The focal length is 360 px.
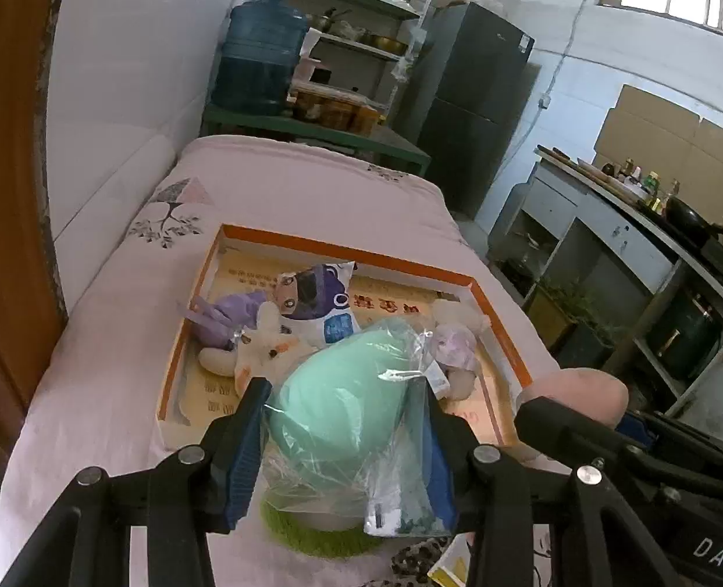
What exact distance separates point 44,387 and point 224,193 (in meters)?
0.37

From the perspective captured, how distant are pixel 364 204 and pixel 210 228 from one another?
28.4 centimetres

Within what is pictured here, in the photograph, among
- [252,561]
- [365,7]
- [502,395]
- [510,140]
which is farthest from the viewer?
[510,140]

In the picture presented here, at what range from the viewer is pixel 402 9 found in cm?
168.7

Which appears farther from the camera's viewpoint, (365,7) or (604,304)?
(365,7)

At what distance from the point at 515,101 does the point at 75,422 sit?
2676 millimetres

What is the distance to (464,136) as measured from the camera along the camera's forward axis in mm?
2153

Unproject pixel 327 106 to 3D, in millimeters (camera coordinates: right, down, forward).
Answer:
(-106, -625, 1075)

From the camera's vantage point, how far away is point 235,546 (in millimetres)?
147

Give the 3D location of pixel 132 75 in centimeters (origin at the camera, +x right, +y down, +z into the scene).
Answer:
(-23.1, -22.6, 26.0)

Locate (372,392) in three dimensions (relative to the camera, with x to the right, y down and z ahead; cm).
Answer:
(0.3, 2.9, 10.3)

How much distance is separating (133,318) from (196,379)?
0.272ft

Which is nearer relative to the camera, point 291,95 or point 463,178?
point 291,95

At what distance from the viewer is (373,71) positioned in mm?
2103

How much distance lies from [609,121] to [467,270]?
1.82 m

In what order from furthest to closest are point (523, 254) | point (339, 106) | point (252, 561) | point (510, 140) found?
point (510, 140) > point (523, 254) > point (339, 106) > point (252, 561)

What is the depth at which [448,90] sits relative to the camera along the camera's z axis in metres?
1.92

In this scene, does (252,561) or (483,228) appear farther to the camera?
(483,228)

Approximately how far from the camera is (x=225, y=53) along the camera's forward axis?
0.88 metres

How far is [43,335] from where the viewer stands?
0.17m

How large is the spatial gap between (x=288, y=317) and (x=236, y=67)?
1045mm

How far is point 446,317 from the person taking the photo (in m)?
0.32

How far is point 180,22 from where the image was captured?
1.172 feet
